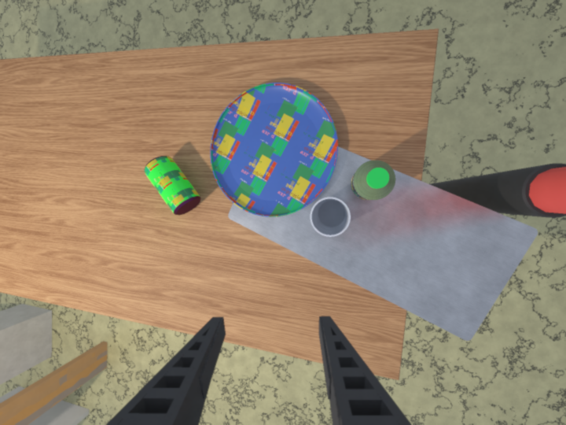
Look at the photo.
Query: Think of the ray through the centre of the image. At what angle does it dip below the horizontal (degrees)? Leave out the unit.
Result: 77
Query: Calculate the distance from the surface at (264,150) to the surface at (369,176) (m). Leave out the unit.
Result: 0.248
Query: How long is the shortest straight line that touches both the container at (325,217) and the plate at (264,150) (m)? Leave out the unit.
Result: 0.012
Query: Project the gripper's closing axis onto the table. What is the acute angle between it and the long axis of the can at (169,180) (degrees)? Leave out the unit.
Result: 53
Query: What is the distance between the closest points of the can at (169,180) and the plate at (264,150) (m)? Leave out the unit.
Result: 0.049
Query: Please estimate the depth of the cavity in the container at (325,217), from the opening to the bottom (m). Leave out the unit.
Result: 0.093
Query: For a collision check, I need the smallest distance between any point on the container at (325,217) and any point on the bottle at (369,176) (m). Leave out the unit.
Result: 0.027
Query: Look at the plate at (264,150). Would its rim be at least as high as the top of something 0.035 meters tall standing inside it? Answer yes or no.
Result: No
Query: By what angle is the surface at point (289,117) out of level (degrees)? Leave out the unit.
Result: 0
